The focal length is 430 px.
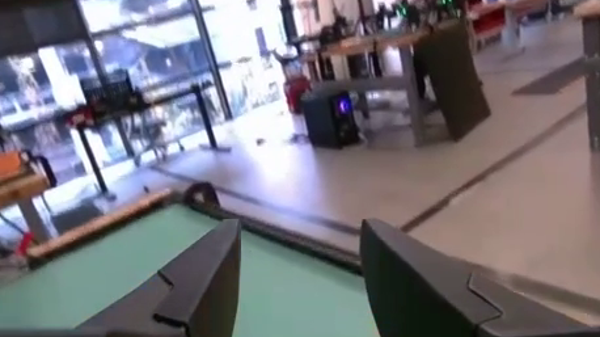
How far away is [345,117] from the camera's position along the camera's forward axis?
3.419 meters

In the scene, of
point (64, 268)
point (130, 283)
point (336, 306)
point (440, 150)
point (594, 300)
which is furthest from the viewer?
point (440, 150)

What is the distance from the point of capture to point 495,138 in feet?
9.369

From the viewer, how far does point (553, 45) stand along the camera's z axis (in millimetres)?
4548

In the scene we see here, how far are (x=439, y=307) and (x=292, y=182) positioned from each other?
286.9 cm

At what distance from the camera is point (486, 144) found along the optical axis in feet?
9.107

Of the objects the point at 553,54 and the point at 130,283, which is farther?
the point at 553,54

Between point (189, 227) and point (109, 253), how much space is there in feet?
0.474

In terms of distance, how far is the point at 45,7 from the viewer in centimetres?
363.4

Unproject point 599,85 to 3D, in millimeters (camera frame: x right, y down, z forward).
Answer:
(1622, -448, 2423)

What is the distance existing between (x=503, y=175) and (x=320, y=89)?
1.582 metres

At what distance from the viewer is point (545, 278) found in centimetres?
156.0

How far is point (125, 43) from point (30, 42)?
2.651 feet

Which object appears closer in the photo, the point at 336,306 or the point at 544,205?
the point at 336,306

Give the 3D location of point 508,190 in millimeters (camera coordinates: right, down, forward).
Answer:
(1036, 111, 2194)

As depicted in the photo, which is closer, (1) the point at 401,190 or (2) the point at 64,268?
(2) the point at 64,268

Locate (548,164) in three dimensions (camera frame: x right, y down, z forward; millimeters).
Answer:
(1321, -20, 2365)

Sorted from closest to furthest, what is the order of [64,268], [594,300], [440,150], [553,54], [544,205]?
[64,268], [594,300], [544,205], [440,150], [553,54]

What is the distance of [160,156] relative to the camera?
4.283 m

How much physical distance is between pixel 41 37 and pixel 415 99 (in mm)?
3242

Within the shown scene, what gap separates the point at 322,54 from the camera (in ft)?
10.618

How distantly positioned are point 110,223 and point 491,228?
5.419ft

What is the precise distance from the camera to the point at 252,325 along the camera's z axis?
38.6 centimetres
